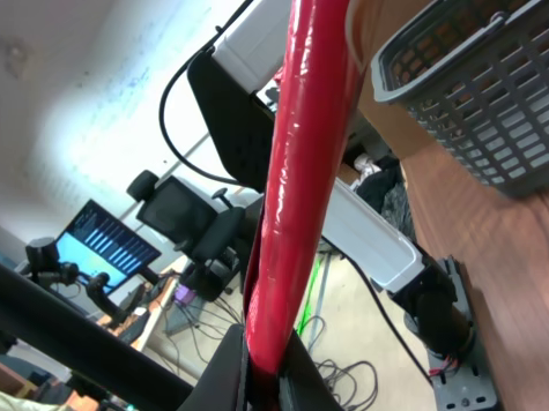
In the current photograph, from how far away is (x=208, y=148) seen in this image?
2.877 metres

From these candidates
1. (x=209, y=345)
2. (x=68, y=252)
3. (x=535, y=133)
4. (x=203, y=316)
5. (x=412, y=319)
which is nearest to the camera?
(x=412, y=319)

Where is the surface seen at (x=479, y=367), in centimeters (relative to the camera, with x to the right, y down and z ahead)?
(24.0, 19.1, 44.5)

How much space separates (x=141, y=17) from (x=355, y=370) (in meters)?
2.463

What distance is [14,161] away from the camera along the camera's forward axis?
124.79 inches

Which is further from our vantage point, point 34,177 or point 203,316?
point 34,177

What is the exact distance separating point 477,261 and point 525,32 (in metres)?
0.321

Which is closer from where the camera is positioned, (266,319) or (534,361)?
(266,319)

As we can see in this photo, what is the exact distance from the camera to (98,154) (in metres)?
3.086

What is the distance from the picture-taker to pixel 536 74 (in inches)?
18.82

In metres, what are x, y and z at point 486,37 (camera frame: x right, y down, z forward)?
(0.251, -0.200, 0.448)

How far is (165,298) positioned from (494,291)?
49.49 inches

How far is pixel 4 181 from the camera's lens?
328.2 cm

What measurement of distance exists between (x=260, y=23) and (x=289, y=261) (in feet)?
0.961

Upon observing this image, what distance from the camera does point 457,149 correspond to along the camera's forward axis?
22.43 inches

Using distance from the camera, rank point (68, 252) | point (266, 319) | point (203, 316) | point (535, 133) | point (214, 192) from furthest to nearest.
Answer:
point (214, 192), point (203, 316), point (68, 252), point (535, 133), point (266, 319)

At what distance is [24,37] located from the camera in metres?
2.614

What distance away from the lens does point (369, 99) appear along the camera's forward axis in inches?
34.40

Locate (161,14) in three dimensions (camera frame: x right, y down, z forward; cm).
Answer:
(-74.5, -125.8, 242.4)

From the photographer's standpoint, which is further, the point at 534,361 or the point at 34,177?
the point at 34,177

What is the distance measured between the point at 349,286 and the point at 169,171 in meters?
1.798

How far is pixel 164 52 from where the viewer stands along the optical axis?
256.4 centimetres

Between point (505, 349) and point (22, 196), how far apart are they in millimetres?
3896
